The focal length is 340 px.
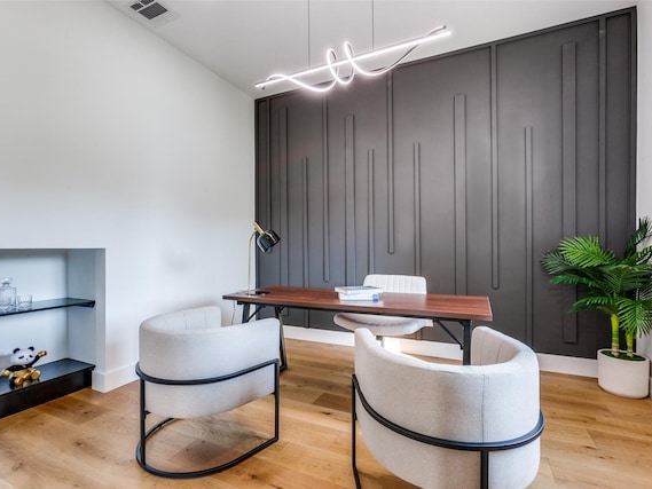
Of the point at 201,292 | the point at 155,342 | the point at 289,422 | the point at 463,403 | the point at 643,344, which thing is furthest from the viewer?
the point at 201,292

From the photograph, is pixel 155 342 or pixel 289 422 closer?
pixel 155 342

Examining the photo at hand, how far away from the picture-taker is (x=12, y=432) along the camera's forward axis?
192cm

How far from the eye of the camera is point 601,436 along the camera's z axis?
193 cm

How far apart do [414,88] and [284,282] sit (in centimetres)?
246

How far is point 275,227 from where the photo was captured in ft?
13.3

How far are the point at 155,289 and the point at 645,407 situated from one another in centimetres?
368

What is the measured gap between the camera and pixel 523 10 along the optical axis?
267 cm

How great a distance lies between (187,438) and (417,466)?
1378 millimetres

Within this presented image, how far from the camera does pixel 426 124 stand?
10.8ft

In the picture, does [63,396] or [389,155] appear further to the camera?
[389,155]

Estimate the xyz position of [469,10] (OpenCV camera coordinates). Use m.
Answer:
(1.10, -1.80, 2.67)

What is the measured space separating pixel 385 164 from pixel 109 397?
3053 mm

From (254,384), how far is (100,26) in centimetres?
276

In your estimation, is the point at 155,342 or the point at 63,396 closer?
the point at 155,342

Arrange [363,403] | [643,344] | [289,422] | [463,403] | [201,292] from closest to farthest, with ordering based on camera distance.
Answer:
[463,403] < [363,403] < [289,422] < [643,344] < [201,292]

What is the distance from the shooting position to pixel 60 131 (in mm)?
2284

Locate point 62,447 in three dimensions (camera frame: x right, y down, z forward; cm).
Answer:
(-139, 107, 179)

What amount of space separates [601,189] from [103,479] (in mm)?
3693

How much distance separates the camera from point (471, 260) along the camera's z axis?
10.3 feet

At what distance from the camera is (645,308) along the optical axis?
88.3 inches

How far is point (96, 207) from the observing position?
2.49m

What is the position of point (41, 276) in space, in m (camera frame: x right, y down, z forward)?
(-2.11, 0.24, 2.52)
